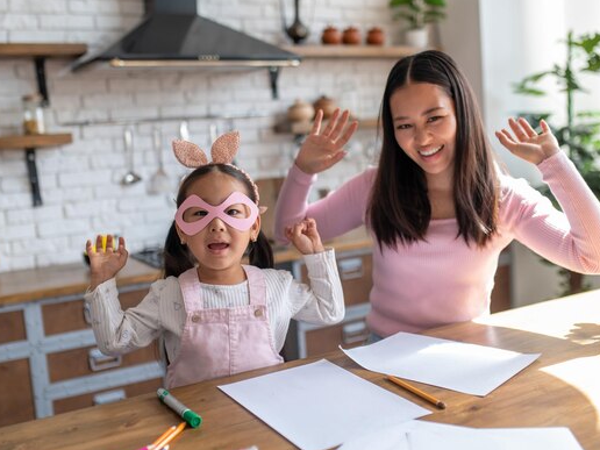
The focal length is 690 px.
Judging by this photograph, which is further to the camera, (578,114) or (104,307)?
(578,114)

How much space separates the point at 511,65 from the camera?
12.7 ft

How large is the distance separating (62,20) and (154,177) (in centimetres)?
84

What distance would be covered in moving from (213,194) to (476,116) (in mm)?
725

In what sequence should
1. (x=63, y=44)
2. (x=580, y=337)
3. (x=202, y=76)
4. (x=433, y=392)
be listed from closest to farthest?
(x=433, y=392)
(x=580, y=337)
(x=63, y=44)
(x=202, y=76)

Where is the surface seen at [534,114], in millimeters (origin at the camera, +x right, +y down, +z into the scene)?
(1205, -568, 3542)

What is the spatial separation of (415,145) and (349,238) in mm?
1668

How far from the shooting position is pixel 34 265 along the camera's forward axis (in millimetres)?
3203

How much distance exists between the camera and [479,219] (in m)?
1.71

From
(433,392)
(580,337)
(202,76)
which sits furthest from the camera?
(202,76)

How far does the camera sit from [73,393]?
2704 mm

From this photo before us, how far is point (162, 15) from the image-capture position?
10.2 ft

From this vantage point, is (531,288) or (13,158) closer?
(13,158)

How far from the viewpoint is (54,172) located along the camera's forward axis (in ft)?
10.5

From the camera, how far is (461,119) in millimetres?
1702

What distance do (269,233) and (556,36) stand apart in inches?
77.8

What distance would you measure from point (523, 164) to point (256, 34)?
165 cm

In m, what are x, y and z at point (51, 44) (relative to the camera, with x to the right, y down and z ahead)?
(-1.07, -0.78, 2.96)

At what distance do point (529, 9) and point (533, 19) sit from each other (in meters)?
0.06

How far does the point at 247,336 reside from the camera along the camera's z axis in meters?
1.44

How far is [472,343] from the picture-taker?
1.42m

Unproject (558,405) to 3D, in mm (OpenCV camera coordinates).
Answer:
(407, 283, 1087)

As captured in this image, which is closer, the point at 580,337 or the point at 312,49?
the point at 580,337
